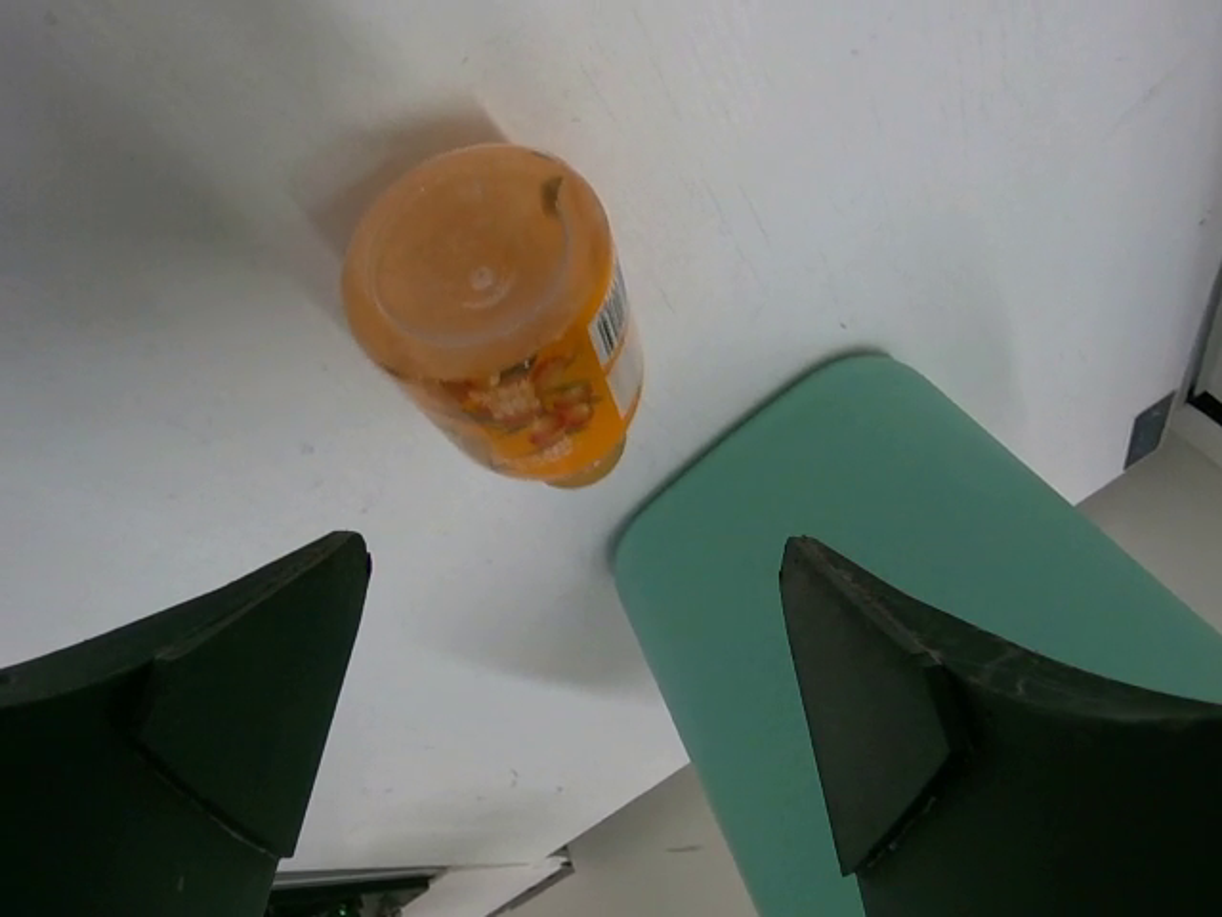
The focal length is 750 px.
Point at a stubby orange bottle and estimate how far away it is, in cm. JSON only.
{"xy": [485, 297], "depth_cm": 16.7}
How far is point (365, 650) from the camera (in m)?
0.354
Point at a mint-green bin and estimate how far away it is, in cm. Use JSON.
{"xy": [863, 459], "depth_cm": 30.3}
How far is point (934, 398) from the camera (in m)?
0.319
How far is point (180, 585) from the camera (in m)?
0.272
